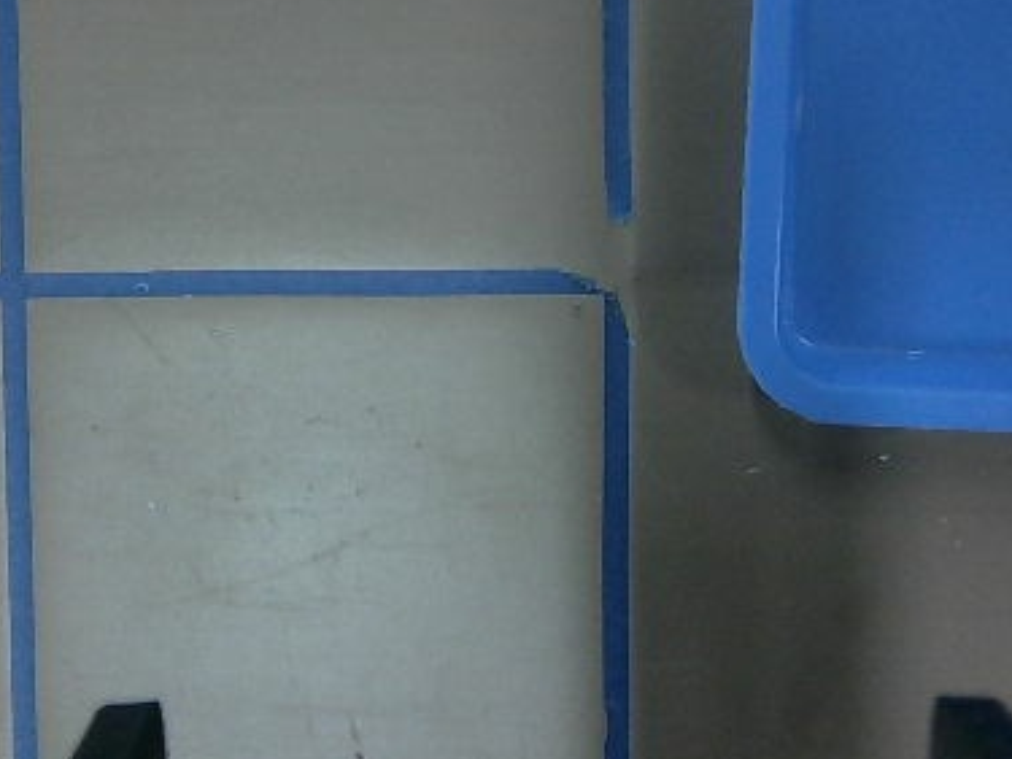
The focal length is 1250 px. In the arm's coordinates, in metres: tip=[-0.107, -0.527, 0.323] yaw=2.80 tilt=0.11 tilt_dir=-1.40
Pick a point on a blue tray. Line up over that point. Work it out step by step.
Blue tray: at (986, 247)
Spot straight below the gripper: (543, 396)
Error right in the image ≈ 0.169 m
Error up in the image ≈ 0.056 m
Image right, in the arm's axes = (cos(yaw), sin(yaw)) = (cos(2.80), sin(2.80)) = (-0.942, 0.335)
Image up, in the arm's axes = (-sin(yaw), cos(yaw)) = (-0.335, -0.942)
Move = error right * image right + error up * image up = 0.169 * (-0.942, 0.335) + 0.056 * (-0.335, -0.942) = (-0.178, 0.004) m
New position = tip + move = (-0.107, -0.527) + (-0.178, 0.004) = (-0.285, -0.523) m
Distance to move = sqrt((-0.178)^2 + 0.004^2) = 0.178 m
Already lined up (within 0.02 m)? 0.178 >= 0.02, so no
